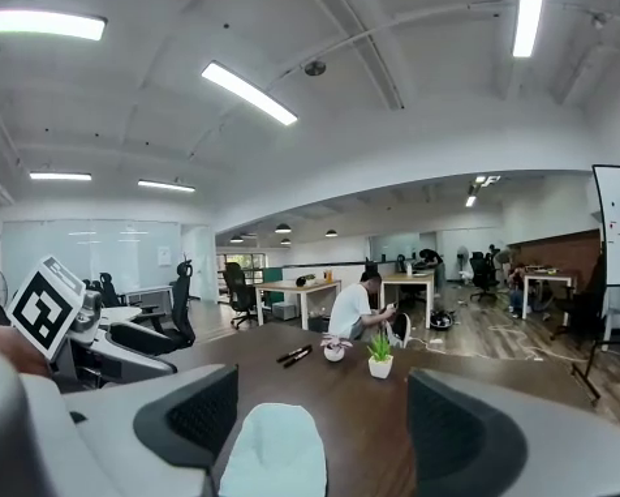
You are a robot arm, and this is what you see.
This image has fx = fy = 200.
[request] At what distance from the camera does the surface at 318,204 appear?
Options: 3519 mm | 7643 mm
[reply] 3519 mm
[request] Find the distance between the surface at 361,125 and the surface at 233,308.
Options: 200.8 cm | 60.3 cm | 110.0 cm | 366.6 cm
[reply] 366.6 cm
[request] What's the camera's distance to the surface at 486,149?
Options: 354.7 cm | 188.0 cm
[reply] 188.0 cm
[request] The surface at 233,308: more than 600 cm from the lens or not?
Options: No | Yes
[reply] No
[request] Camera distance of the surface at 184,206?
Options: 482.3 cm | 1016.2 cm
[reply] 482.3 cm
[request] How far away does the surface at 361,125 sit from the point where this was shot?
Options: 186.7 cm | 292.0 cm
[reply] 292.0 cm
